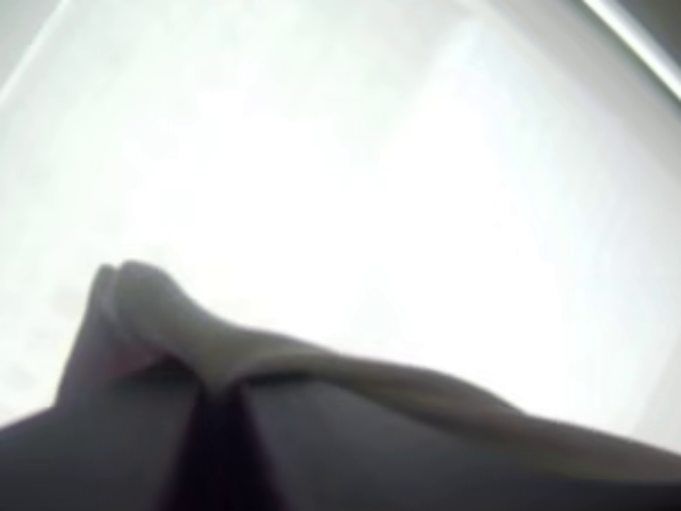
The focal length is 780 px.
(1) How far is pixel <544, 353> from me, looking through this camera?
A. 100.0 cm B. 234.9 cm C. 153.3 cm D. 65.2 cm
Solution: A
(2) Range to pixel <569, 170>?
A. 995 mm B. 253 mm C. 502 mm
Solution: A
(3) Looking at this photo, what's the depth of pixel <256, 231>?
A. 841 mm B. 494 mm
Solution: A
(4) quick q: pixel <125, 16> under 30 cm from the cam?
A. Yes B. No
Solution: B
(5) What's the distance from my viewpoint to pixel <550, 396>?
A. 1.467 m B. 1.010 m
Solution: B
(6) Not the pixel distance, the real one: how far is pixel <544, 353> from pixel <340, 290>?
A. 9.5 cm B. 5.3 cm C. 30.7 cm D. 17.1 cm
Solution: C
